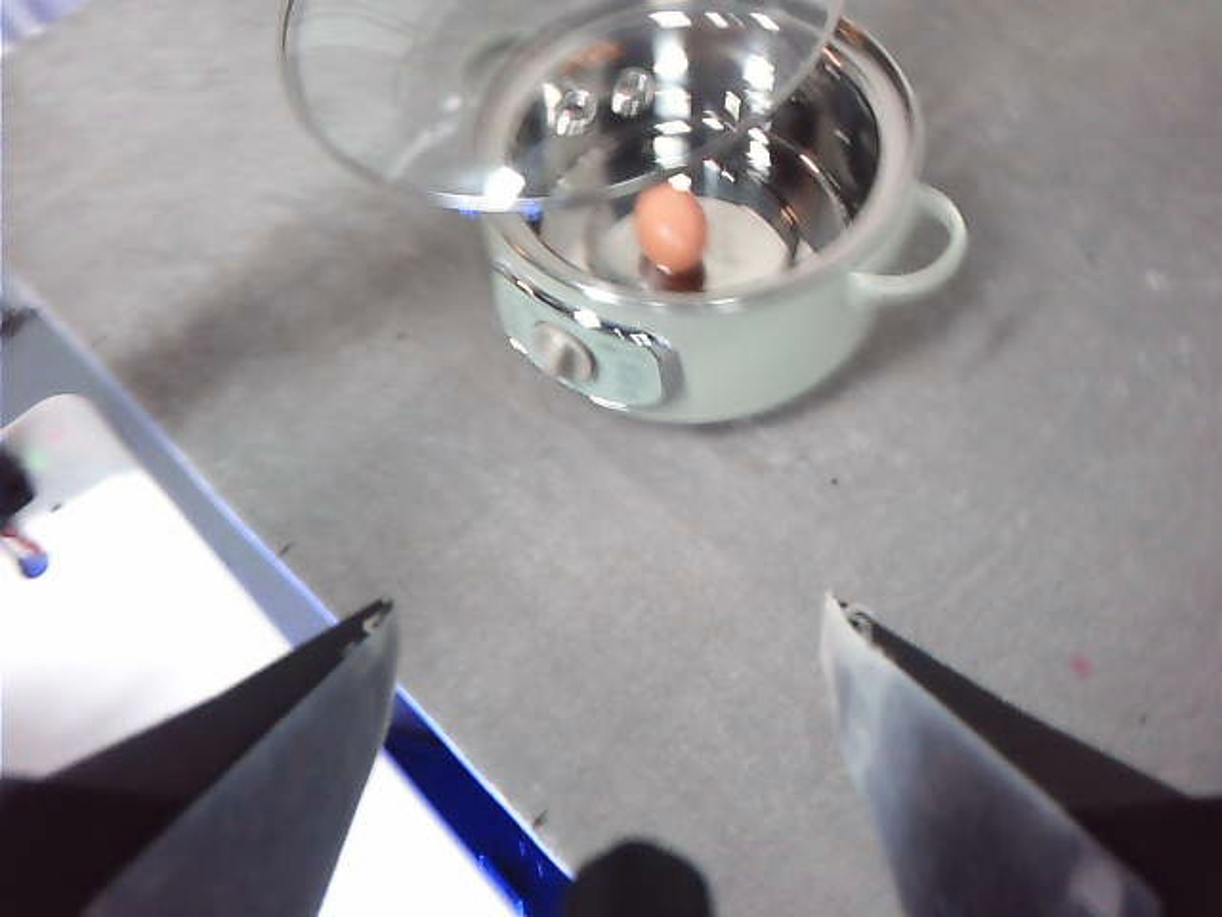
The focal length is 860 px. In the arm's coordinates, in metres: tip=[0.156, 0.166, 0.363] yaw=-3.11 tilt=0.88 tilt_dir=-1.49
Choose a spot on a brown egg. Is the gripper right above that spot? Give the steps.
Brown egg: pixel (669, 228)
Spot straight below the gripper: (655, 856)
Offset right in the picture ≈ 0.010 m
Offset up in the picture ≈ 0.320 m
Picture right, in the arm's axes = (cos(yaw), sin(yaw)) = (cos(-3.11), sin(-3.11)) = (-1.000, -0.032)
Picture up, in the arm's axes = (-sin(yaw), cos(yaw)) = (0.032, -1.000)
Move = offset right × picture right + offset up × picture up = 0.010 × (-1.000, -0.032) + 0.320 × (0.032, -1.000) = (0.000, -0.320) m
Target = tip + move = (0.156, 0.166) + (0.000, -0.320) = (0.156, -0.154) m
Distance to move = √(0.000² + (-0.320)²) = 0.320 m
Lined up (within 0.02 m)? 0.320 ≥ 0.02, so no
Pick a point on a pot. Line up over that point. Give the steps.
Pot: pixel (745, 365)
Spot straight below the gripper: (655, 856)
Offset right in the picture ≈ 0.049 m
Offset up in the picture ≈ 0.229 m
Picture right, in the arm's axes = (cos(yaw), sin(yaw)) = (cos(-3.11), sin(-3.11)) = (-1.000, -0.032)
Picture up, in the arm's axes = (-sin(yaw), cos(yaw)) = (0.032, -1.000)
Move = offset right × picture right + offset up × picture up = 0.049 × (-1.000, -0.032) + 0.229 × (0.032, -1.000) = (-0.042, -0.231) m
Target = tip + move = (0.156, 0.166) + (-0.042, -0.231) = (0.114, -0.065) m
Distance to move = √((-0.042)² + (-0.231)²) = 0.235 m
Lined up to begin with (within 0.02 m)? 0.235 ≥ 0.02, so no
